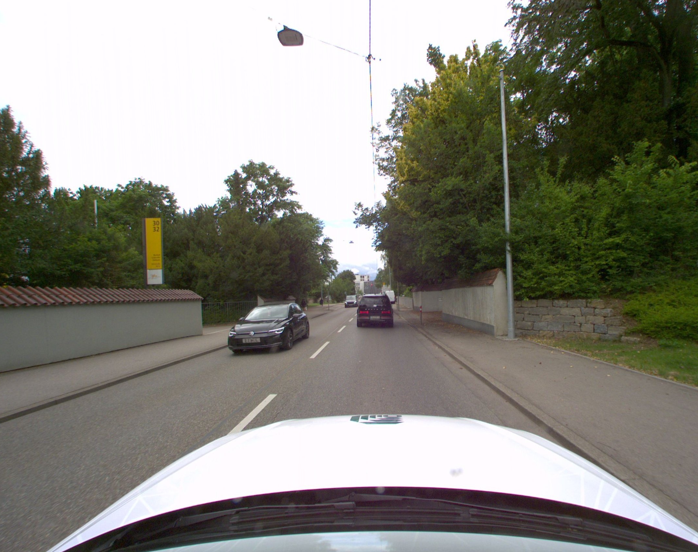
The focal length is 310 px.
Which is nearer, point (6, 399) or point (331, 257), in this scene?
point (6, 399)

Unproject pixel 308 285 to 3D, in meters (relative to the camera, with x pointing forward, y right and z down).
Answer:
(49.11, -5.98, 1.62)

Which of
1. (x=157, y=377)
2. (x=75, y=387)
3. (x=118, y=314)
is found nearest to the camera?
(x=75, y=387)

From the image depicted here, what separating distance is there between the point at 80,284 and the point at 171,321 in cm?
307

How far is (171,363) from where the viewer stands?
8398mm

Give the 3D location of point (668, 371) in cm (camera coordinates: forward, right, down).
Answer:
(473, 529, 156)

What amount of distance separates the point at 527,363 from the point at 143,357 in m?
10.0

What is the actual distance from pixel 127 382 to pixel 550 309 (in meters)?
10.9

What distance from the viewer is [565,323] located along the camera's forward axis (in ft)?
28.0

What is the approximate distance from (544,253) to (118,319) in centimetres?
1346

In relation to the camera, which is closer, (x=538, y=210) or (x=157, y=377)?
(x=157, y=377)

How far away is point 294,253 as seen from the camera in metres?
26.2

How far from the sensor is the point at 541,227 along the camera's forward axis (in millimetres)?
8868

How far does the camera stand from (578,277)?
855cm

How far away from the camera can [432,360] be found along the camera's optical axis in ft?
23.9

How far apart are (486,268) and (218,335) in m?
12.6

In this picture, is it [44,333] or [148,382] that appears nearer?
[148,382]

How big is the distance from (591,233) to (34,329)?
14.9m

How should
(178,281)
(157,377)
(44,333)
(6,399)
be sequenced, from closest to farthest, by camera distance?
(6,399)
(157,377)
(44,333)
(178,281)

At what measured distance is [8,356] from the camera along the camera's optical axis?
7665 mm

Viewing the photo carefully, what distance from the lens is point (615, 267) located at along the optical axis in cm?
881

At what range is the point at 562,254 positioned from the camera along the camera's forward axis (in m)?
8.96

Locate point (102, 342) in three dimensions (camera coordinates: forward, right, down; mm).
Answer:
(10151, -7494, 2031)
